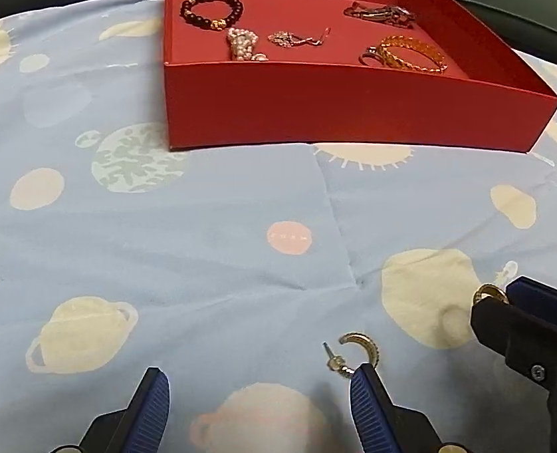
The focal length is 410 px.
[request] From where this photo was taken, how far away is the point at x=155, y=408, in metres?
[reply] 0.101
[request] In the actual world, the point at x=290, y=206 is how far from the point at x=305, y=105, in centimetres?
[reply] 5.1
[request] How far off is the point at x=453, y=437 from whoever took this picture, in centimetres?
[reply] 12.9
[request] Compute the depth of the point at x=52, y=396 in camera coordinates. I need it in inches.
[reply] 4.7
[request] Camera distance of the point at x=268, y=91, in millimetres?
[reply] 185
